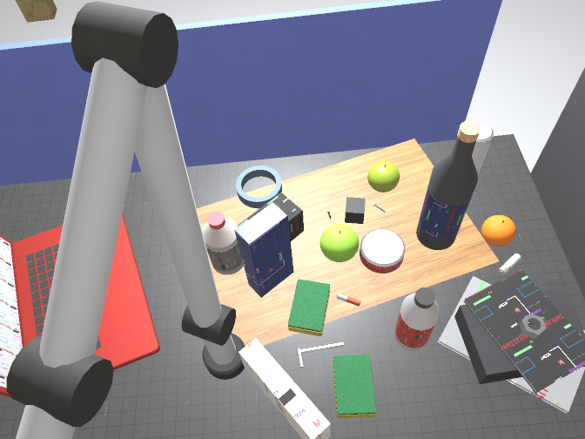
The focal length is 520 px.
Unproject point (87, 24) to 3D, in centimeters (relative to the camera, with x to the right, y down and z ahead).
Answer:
(-16.0, -15.2, 40.2)

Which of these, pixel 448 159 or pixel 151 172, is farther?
pixel 448 159

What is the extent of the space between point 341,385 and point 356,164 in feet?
1.647

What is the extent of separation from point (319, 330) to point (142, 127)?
0.573m

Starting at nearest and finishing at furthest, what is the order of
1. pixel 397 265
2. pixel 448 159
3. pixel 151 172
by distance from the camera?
pixel 151 172, pixel 448 159, pixel 397 265

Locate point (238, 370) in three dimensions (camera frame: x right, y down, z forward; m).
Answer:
(-0.094, 0.261, 0.901)

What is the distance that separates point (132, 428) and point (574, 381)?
738 mm

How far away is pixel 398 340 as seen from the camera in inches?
36.63

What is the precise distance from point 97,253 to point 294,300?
1.916ft

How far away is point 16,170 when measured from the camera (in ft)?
5.049

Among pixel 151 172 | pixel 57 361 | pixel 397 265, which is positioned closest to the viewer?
pixel 57 361

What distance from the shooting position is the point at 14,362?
0.421 meters

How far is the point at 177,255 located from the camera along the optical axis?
0.623 metres

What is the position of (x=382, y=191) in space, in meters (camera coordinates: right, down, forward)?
(0.187, -0.059, 1.102)

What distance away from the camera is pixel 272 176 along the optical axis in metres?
1.150

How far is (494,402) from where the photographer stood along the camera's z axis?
87.6cm

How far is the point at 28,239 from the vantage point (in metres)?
1.092

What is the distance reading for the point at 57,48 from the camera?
1.206m

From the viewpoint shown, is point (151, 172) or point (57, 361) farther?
point (151, 172)

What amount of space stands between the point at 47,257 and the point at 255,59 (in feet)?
2.190

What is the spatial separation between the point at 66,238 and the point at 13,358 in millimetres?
625

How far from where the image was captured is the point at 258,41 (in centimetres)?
124.3
